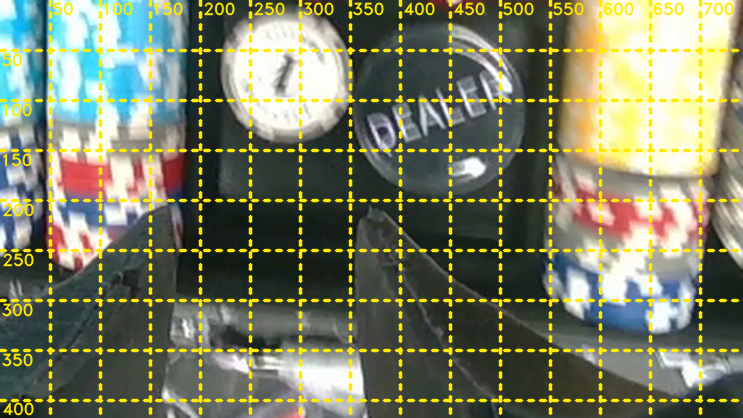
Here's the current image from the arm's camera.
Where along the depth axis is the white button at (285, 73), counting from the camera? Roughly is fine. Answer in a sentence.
In camera coordinates, the white button at (285, 73) has a depth of 25 centimeters.
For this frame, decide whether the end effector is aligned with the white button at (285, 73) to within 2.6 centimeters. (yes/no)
No
